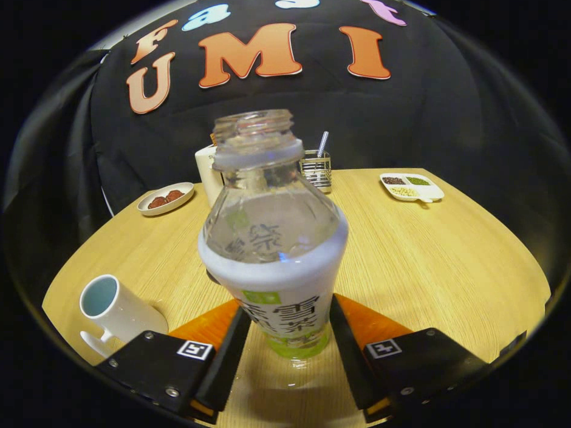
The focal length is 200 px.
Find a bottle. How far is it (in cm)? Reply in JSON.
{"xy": [273, 235], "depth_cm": 6.9}
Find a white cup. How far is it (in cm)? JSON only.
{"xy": [141, 317], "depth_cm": 13.1}
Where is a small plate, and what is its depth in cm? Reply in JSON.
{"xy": [184, 187], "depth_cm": 55.8}
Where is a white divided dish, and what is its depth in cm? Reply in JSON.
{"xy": [429, 193], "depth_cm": 36.8}
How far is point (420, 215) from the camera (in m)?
0.317
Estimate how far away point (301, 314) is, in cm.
8.6
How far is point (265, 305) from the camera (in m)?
0.077
